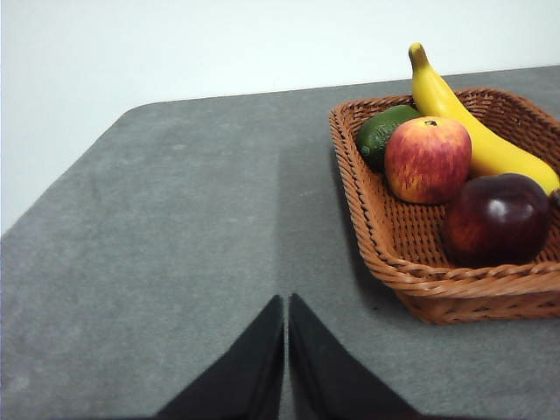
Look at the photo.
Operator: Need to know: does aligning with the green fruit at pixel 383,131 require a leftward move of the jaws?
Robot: no
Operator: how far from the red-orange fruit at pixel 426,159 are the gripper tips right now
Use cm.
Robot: 22.8 cm
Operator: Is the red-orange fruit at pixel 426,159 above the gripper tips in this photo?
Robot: yes
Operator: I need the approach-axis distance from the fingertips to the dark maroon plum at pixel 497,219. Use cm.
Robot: 11.8 cm
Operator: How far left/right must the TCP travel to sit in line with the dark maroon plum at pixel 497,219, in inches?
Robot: right 4.9 in
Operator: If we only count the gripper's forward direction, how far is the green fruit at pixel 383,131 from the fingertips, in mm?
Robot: 269 mm
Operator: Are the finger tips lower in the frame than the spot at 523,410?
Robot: no
